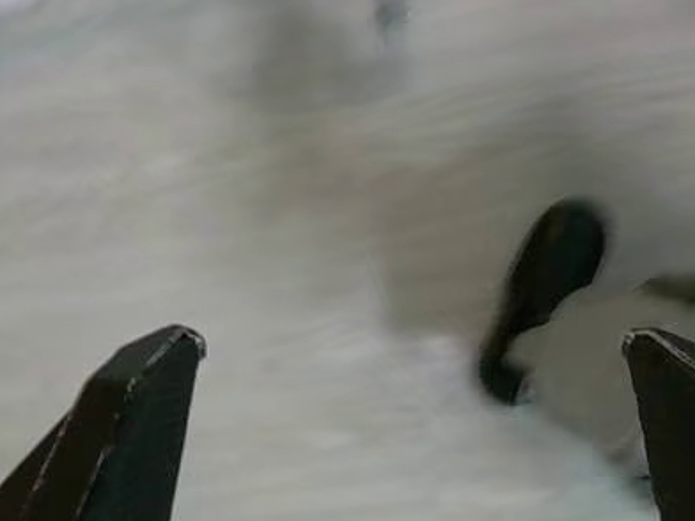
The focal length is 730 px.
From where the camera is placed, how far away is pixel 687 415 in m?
0.092

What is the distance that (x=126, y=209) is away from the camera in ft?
2.227

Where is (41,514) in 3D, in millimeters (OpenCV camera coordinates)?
(-29, 24, 68)

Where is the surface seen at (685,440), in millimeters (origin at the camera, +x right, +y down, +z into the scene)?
(44, 24, 92)

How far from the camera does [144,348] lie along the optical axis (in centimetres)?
9.5

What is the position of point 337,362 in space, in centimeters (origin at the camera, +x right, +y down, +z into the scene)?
(-0.9, 9.5, 66.6)

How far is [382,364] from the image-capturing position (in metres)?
0.662

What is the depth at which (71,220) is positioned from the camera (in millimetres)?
695

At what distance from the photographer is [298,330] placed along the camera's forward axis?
66.6 centimetres

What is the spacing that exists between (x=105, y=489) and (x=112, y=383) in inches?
0.52

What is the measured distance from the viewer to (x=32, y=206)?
27.67 inches

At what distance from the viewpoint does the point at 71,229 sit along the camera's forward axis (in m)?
0.698

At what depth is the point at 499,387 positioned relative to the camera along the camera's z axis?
60.4cm
